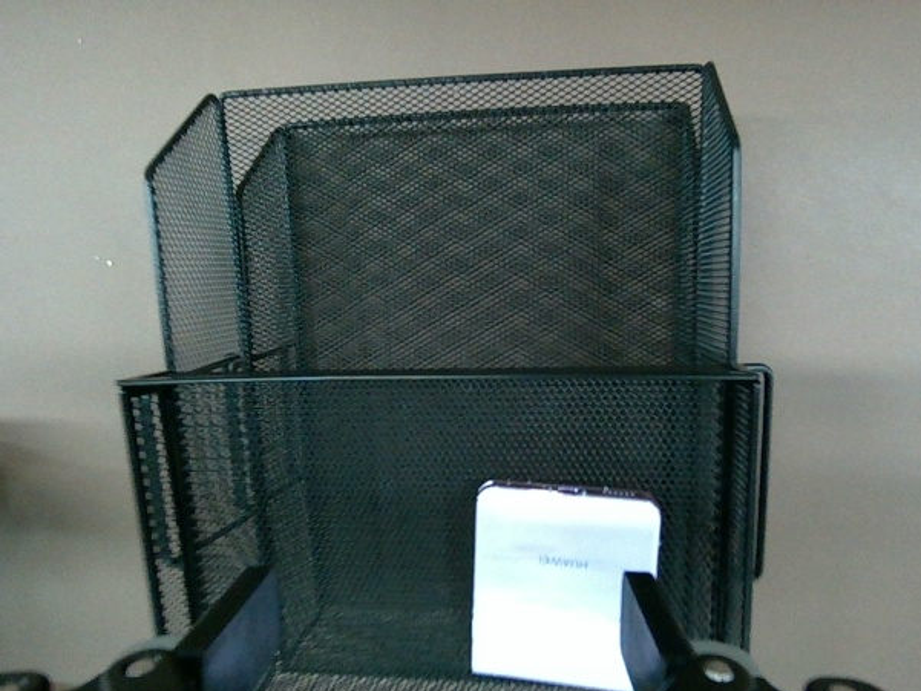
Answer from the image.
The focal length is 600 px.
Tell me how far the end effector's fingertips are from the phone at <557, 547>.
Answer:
83 mm
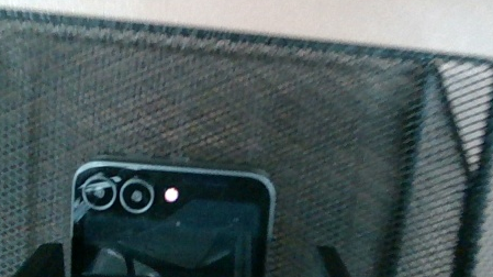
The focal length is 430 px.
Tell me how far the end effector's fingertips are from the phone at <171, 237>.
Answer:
20 mm
